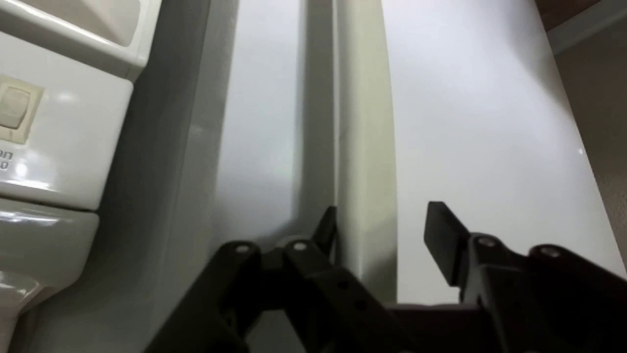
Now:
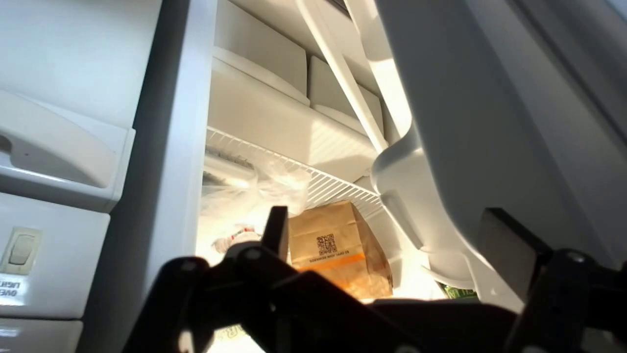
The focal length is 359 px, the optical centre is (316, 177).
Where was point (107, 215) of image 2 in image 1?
[128, 83]
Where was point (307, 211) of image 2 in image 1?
hidden
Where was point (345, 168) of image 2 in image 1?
hidden
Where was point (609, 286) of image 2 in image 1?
on the gripper
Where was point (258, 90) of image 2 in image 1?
out of view
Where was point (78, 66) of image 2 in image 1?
out of view
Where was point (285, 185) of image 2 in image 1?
hidden
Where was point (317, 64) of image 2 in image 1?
out of view
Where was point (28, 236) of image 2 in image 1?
[21, 91]
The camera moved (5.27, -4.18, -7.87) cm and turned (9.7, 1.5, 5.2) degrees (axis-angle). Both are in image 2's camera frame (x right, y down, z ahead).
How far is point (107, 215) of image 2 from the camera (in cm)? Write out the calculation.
Same point in image 1: (128, 83)
Lens distortion: small
Corrected for the turn = (128, 83) rotated by (-9.7, -1.5, -5.2) degrees = (116, 162)
Shift in y = 162 - 215 = -53 px
Pixels from centre = 162 - 177 = -15 px
Depth = (focal length * move down - pixels from centre * move ahead) / shift = (359 * (-4.18) - (-15) * (-7.87)) / (-53) = (-1500.62 - 118.05) / (-53) = -1618.67 / (-53) = 30.5 cm
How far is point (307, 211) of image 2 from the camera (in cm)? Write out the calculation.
Same point in image 1: hidden, so can't triangulate
Estimated depth ≈ 92.8 cm
